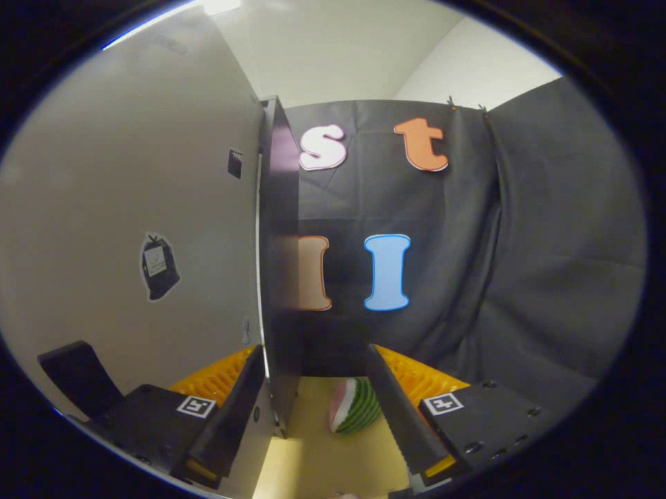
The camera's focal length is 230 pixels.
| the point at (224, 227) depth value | 10.2 inches |
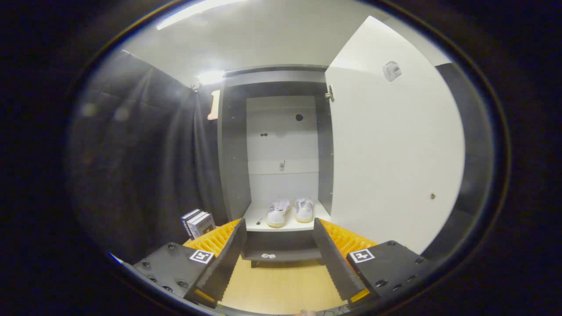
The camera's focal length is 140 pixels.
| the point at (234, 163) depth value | 19.4 inches |
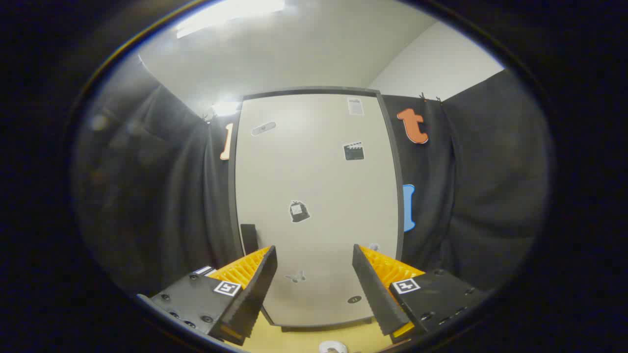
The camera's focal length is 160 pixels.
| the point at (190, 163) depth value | 29.0 inches |
